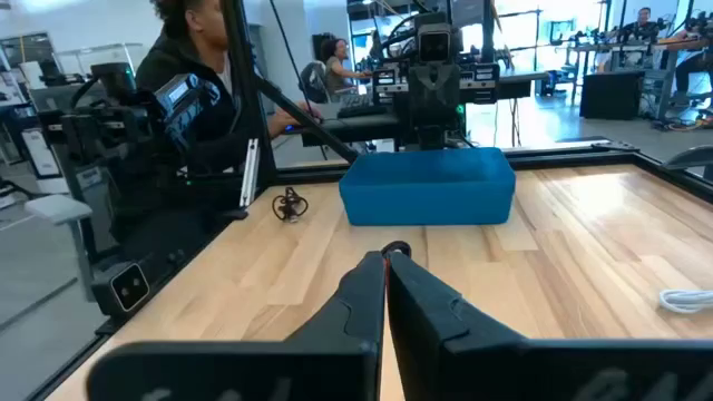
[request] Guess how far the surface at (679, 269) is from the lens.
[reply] 37.7 centimeters or so.
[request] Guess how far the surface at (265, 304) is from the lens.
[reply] 40.2 centimeters or so.
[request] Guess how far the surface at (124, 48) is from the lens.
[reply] 387.0 centimeters or so.
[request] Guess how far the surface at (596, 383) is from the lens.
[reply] 3.6 centimeters or so.
